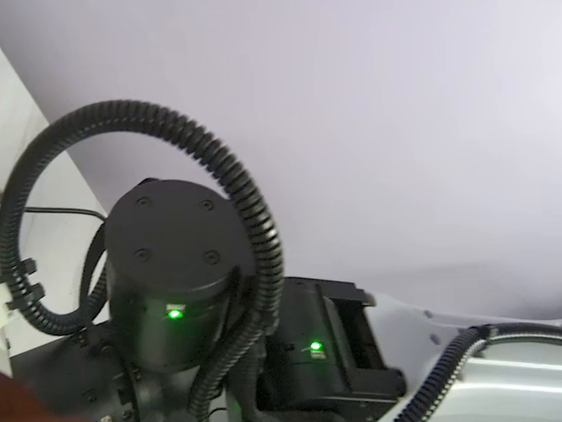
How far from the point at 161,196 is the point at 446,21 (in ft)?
1.617

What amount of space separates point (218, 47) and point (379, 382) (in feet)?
1.484

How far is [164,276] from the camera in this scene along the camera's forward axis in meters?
0.162

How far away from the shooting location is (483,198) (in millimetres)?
659

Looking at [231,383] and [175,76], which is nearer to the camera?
[231,383]

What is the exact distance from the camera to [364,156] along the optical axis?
24.93 inches

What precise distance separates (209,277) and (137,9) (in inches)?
19.54

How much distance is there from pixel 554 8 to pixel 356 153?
251 mm

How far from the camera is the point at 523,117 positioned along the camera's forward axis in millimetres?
617

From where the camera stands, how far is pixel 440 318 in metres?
0.306

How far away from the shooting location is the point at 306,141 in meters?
0.624

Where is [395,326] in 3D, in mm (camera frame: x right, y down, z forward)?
(61, 61, 279)

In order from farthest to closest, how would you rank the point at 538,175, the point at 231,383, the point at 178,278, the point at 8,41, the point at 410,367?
the point at 538,175 → the point at 8,41 → the point at 410,367 → the point at 231,383 → the point at 178,278

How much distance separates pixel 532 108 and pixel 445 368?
0.451 m

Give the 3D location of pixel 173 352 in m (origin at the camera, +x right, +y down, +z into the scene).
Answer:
(-0.047, 0.057, 0.185)

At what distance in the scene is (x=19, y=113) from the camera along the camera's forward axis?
485 mm

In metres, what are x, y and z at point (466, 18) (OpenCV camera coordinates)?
(0.206, -0.210, 0.569)

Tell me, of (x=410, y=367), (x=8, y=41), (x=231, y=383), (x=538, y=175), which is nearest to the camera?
(x=231, y=383)

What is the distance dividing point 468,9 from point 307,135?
0.223 m

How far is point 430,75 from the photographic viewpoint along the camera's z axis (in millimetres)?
594

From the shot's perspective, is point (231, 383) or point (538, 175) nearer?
point (231, 383)

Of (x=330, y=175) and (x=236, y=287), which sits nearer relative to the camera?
(x=236, y=287)

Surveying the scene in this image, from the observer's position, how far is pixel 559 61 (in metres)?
0.591
